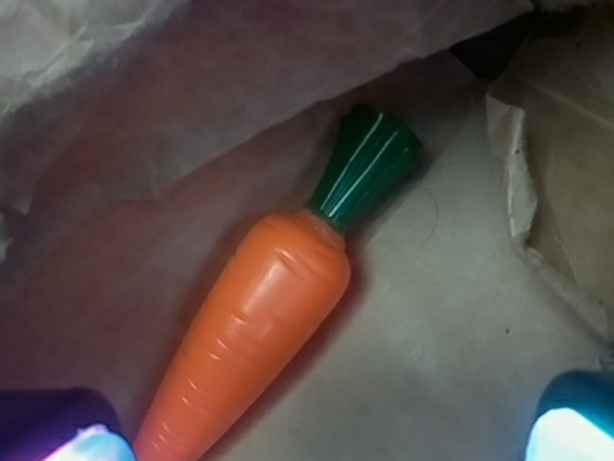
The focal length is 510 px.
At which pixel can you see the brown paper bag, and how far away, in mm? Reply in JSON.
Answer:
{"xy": [580, 177], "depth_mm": 126}

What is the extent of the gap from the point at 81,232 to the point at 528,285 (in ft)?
0.36

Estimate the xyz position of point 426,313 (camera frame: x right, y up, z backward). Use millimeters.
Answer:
(31, -22, -134)

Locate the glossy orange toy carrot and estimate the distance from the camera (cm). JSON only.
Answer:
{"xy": [252, 330], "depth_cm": 12.6}

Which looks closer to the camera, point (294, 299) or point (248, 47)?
point (248, 47)

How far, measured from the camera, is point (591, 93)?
0.13 metres

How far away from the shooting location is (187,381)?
130 mm

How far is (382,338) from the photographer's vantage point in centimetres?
13.6

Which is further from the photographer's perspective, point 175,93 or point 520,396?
point 520,396

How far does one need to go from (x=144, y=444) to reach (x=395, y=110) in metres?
0.11

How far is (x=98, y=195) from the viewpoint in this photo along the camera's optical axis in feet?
0.36

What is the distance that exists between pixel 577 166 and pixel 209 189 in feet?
0.31

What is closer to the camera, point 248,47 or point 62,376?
point 248,47

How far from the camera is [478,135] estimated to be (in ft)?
0.47

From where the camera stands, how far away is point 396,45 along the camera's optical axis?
9.4 cm

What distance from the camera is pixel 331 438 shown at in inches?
5.23

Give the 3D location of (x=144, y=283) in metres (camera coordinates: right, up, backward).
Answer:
(-0.044, -0.014, -0.136)

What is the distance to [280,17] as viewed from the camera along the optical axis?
8.4cm
